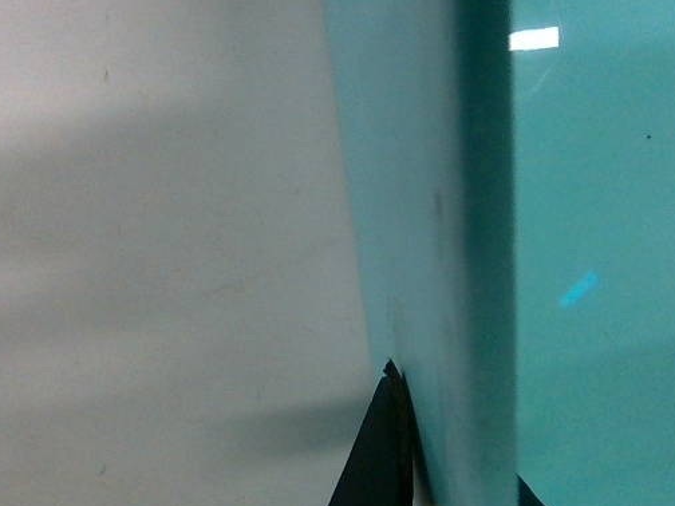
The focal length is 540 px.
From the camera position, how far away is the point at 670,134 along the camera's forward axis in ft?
0.46

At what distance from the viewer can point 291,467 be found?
14.4cm

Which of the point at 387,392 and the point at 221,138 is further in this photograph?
the point at 221,138

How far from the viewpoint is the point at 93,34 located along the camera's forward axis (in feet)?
0.38

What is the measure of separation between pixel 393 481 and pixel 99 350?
8.9 cm

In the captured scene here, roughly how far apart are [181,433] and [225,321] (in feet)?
0.10

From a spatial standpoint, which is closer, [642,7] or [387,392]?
[387,392]

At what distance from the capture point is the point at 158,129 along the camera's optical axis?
0.396 feet

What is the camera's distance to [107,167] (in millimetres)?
121

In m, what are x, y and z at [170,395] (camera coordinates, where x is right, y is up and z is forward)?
(-0.041, -0.035, 0.134)

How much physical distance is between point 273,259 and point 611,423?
0.11 meters

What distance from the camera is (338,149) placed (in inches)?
4.96

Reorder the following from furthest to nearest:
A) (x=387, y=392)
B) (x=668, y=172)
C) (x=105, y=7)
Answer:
(x=668, y=172) > (x=105, y=7) > (x=387, y=392)

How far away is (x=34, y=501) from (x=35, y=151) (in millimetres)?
86

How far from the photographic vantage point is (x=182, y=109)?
4.75 inches

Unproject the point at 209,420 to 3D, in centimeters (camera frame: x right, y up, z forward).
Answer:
(-3.2, -4.3, 13.7)

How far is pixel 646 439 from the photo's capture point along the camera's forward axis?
0.16m
